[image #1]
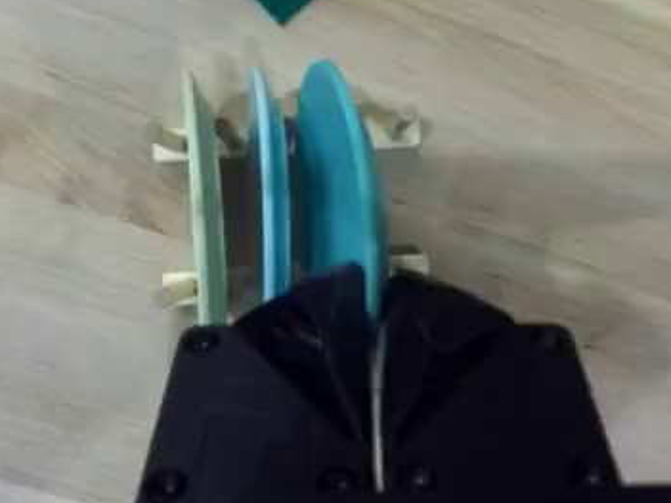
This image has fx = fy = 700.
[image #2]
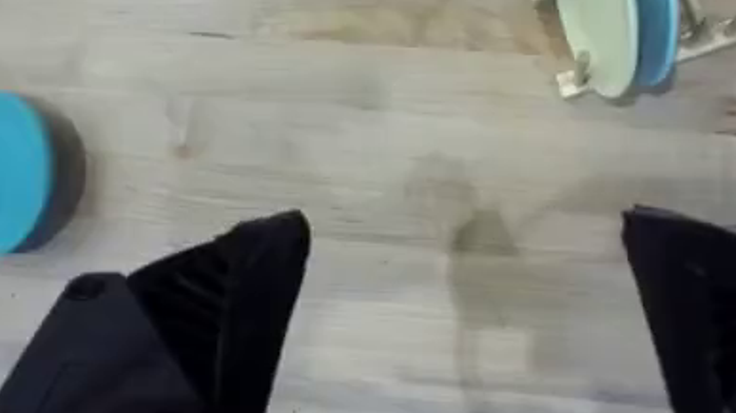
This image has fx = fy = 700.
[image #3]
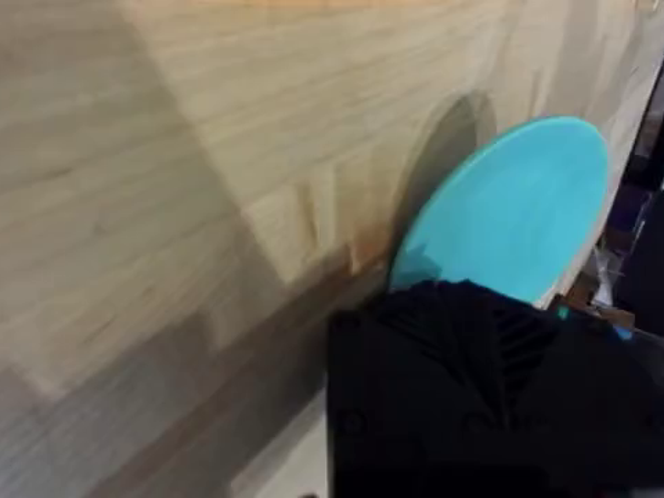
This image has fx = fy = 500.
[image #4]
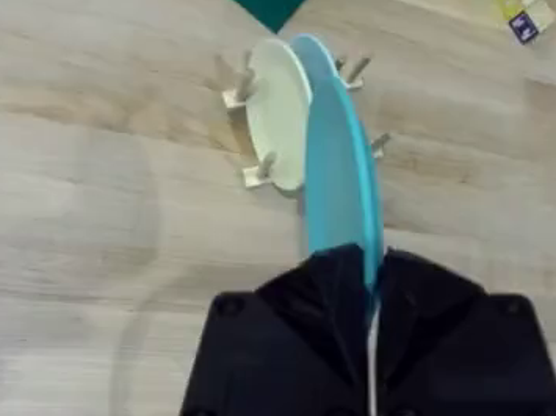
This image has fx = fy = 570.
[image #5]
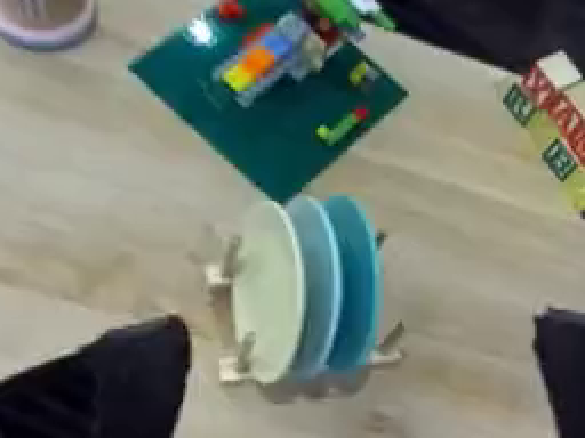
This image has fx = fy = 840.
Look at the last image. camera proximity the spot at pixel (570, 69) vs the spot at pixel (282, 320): the spot at pixel (282, 320)
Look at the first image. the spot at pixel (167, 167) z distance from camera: 344 mm
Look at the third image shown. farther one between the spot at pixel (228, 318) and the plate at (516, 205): the plate at (516, 205)
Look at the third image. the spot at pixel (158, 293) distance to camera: 100 mm
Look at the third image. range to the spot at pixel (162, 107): 87 mm
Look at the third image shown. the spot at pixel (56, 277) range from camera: 80 mm
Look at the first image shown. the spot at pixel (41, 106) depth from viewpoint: 341 mm
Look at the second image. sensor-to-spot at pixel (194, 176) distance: 507 mm
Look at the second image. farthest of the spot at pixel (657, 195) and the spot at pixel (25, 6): the spot at pixel (25, 6)
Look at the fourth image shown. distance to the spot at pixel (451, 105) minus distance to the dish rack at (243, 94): 73 mm
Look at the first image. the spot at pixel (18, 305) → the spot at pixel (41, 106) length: 96 mm
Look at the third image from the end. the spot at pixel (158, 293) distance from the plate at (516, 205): 149 mm
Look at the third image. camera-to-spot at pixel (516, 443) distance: 108 mm
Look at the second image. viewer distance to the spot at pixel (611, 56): 379 mm
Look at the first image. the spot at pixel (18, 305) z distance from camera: 346 mm
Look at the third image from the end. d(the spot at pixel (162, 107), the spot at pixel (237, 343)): 63 mm
